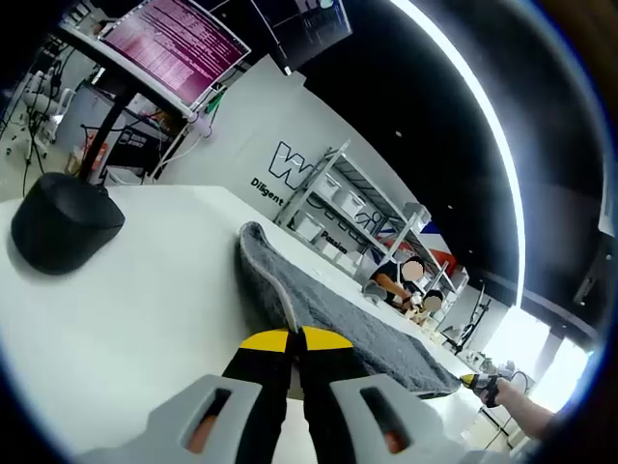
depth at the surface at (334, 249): 2610 mm.
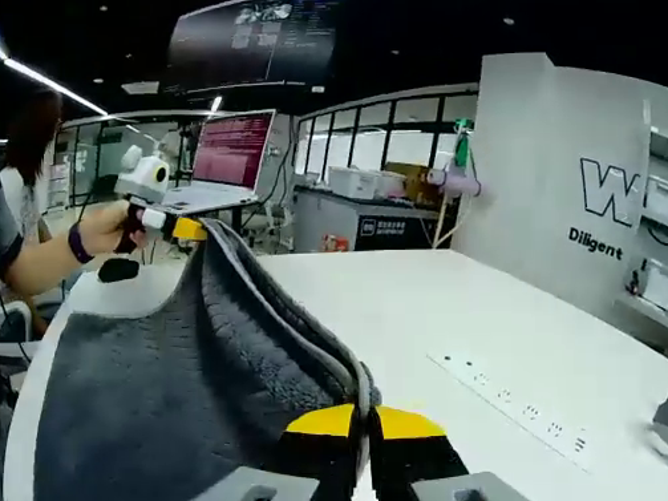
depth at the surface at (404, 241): 2503 mm.
